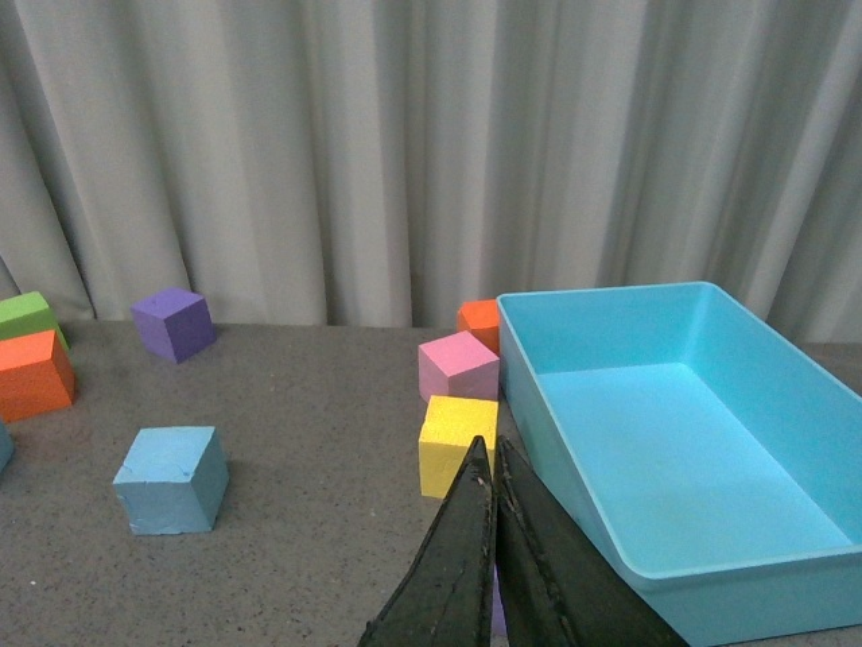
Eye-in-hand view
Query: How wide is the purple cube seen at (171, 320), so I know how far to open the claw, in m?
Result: About 0.085 meters.
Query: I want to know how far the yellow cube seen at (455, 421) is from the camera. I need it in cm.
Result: Depth: 43.6 centimeters.
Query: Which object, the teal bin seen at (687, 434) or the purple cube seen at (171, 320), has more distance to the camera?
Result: the purple cube
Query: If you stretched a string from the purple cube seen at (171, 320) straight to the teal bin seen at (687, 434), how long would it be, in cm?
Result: About 56.1 centimeters, straight-line.
